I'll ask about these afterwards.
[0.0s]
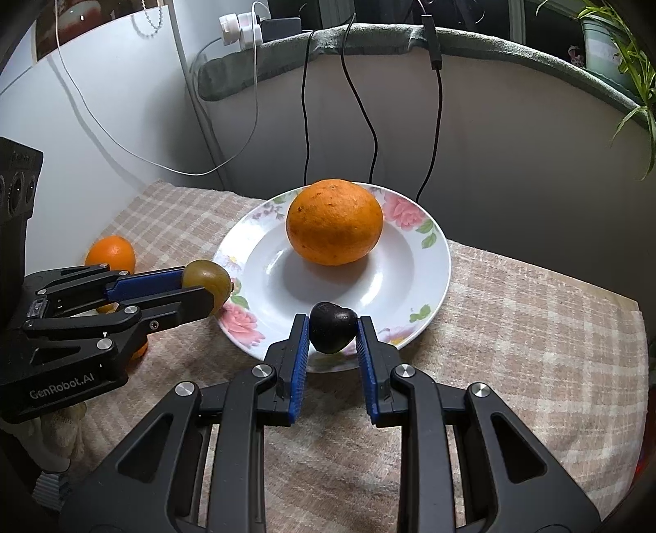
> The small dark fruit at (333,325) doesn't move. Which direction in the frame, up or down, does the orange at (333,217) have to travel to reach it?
Down
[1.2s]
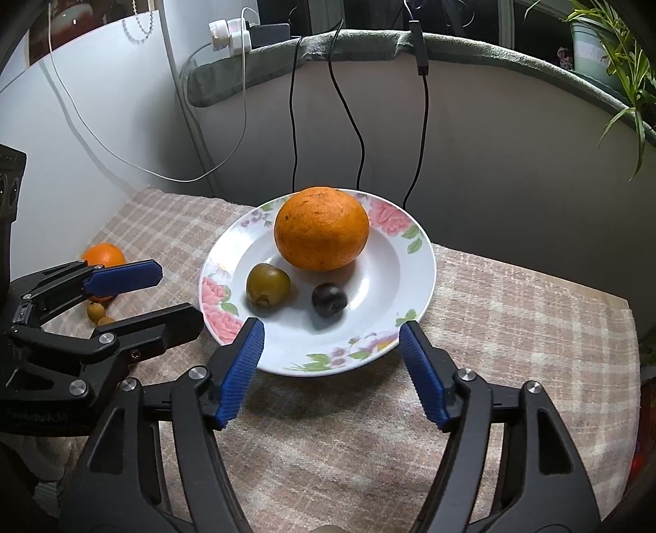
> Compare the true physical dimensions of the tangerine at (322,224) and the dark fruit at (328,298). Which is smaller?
The dark fruit
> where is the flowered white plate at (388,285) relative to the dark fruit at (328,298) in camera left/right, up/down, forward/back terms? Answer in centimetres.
Right by 4.3 centimeters; up by 0.7 centimeters; forward by 1.3 centimeters
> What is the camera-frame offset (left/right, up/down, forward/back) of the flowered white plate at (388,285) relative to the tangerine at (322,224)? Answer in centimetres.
Right by 4.7 centimeters; down by 4.2 centimeters; forward by 1.5 centimeters
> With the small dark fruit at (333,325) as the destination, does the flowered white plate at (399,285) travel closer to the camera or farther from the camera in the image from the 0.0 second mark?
Closer
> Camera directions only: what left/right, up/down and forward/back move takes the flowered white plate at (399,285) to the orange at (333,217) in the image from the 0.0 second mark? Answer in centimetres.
Left by 4.7 centimeters; up by 4.5 centimeters; back by 1.2 centimeters
